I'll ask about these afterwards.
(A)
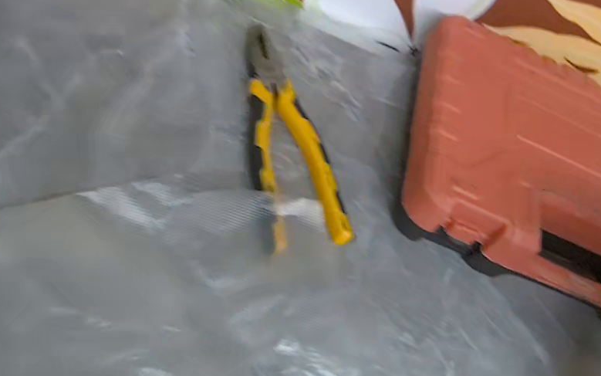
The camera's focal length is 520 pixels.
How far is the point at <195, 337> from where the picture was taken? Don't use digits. Thirty centimetres.
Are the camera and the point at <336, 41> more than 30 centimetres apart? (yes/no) Yes.
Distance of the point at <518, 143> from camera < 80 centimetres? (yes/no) Yes.
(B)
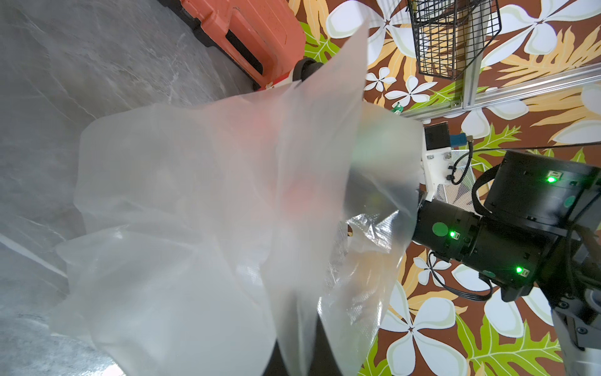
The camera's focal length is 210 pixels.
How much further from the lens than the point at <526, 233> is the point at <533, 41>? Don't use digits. Thirty centimetres.
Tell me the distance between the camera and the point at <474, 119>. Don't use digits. Sixty-eight centimetres.
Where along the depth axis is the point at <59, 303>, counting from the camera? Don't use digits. Nineteen centimetres.
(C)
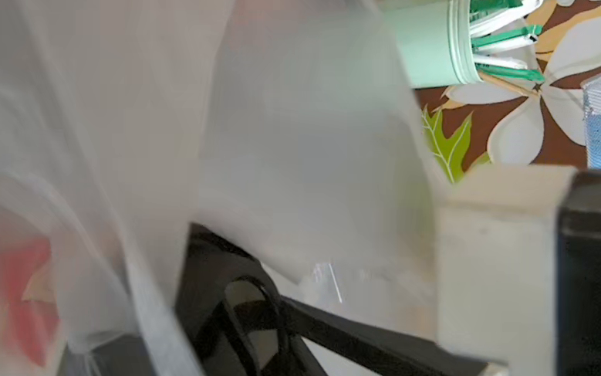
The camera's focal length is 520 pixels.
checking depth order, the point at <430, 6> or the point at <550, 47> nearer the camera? The point at <430, 6>.
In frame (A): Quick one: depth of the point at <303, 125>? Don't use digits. Thirty-seven centimetres.
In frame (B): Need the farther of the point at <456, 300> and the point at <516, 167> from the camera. The point at <456, 300>.
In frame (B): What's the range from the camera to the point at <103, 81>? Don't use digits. Twenty-three centimetres.
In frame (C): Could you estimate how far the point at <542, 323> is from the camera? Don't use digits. Eight centimetres.
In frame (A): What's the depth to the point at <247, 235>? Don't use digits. Thirty-three centimetres.
